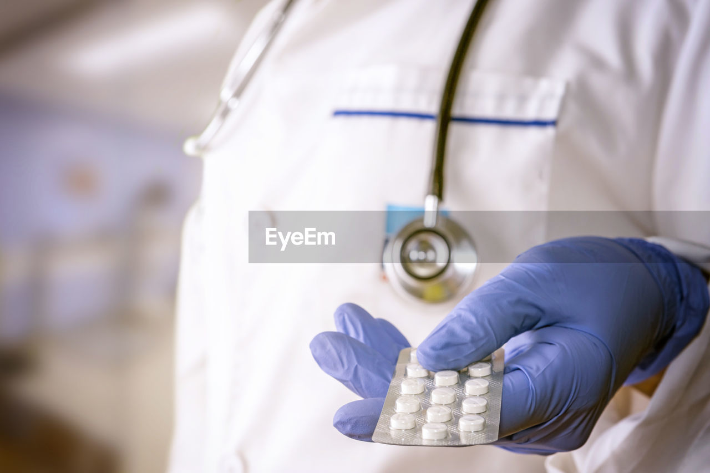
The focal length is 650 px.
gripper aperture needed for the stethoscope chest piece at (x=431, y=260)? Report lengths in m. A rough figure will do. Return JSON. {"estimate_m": 0.05}
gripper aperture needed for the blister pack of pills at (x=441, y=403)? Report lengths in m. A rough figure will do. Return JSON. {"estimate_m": 0.05}
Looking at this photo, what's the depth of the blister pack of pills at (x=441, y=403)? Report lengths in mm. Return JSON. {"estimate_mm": 270}
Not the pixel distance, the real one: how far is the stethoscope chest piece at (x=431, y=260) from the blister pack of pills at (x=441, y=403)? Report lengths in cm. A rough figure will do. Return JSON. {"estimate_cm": 10}
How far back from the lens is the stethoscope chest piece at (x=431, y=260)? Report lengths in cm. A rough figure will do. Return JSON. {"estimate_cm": 36}
